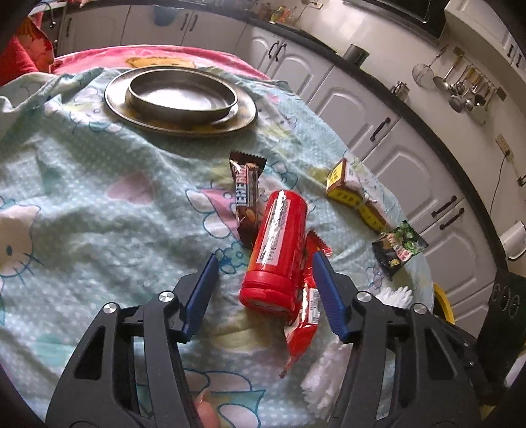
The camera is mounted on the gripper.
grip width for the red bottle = 0.03 meters.
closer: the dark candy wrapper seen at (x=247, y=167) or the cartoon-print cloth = The cartoon-print cloth.
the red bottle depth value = 0.10 meters.
